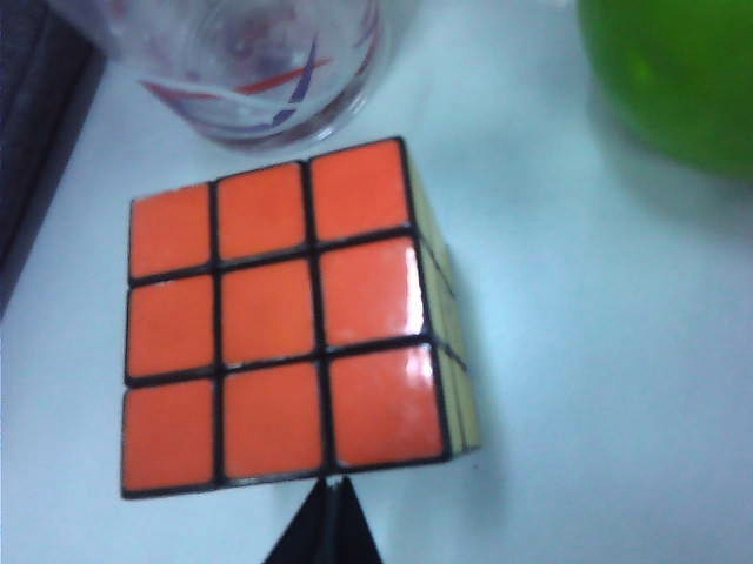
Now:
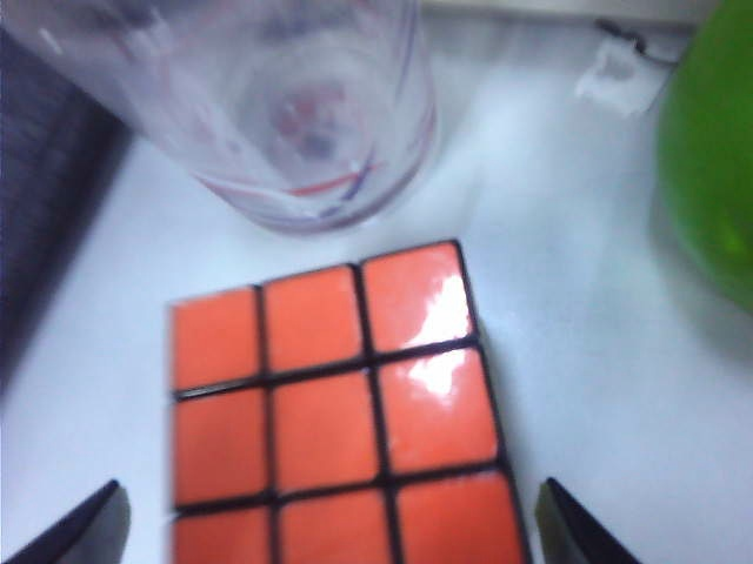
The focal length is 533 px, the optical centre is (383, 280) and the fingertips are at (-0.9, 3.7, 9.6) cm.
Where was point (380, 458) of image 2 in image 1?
[317, 335]
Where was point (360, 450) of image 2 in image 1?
[300, 329]
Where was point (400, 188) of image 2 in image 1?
[351, 93]
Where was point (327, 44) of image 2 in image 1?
out of view
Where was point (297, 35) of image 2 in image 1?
out of view
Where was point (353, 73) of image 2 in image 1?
out of view
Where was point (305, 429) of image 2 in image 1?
[250, 311]
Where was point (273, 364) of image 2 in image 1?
[223, 254]
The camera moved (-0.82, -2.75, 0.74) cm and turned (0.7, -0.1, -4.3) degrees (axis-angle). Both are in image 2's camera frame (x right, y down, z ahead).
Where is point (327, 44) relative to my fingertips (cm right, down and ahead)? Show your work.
Match in image 1: out of view, so can't triangulate
Estimated depth ≈ 10.3 cm
Right of the camera = (x - centre x) × depth / focal length = (327 - 383) × 10.3 / 533 = -1.1 cm
Down from the camera = (y - centre y) × depth / focal length = (44 - 280) × 10.3 / 533 = -4.6 cm
Offset = (right, down, depth) - fingertips = (-1.1, -4.6, 10.3) - (-0.9, 3.7, 9.6) = (-0.2, -8.3, 0.7) cm
Between the fingers? no
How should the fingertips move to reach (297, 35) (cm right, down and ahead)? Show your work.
Match in image 1: out of view, so can't triangulate
Estimated depth ≈ 9.8 cm
Right of the camera = (x - centre x) × depth / focal length = (297 - 383) × 9.8 / 533 = -1.6 cm
Down from the camera = (y - centre y) × depth / focal length = (35 - 280) × 9.8 / 533 = -4.5 cm
Offset = (right, down, depth) - fingertips = (-1.6, -4.5, 9.8) - (-0.9, 3.7, 9.6) = (-0.7, -8.2, 0.2) cm
Between the fingers? no
